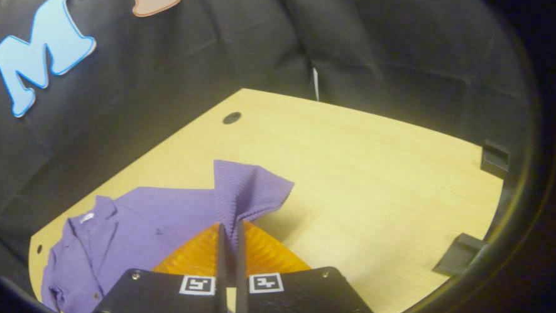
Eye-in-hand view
(1) At what distance from the camera does point (90, 63) appear (centimetres)? Answer in JSON.
Solution: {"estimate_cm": 28.3}
(2) At what distance from the camera does point (204, 48) appear (centimetres)? Answer in JSON.
Solution: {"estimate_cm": 33.7}
(3) At what distance from the camera does point (387, 55) appear (centimetres)? Answer in JSON.
Solution: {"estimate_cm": 36.9}
(4) At what distance from the camera does point (114, 85) appear (centimetres)? Answer in JSON.
Solution: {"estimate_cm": 34.8}
(5) At what distance from the camera does point (185, 105) appear (centimetres)? Answer in JSON.
Solution: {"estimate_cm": 41.8}
(6) At what distance from the camera does point (111, 81) appear (centimetres)? Answer in JSON.
Solution: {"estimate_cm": 34.0}
(7) How distant is point (387, 55) from point (114, 85) (centimetres)? Answer in JSON.
Solution: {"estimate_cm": 68.3}
(8) Find the real distance, not the image one, between point (204, 48) and point (117, 82). Answer in centimetres. Answer in JSON.
Solution: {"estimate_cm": 25.1}
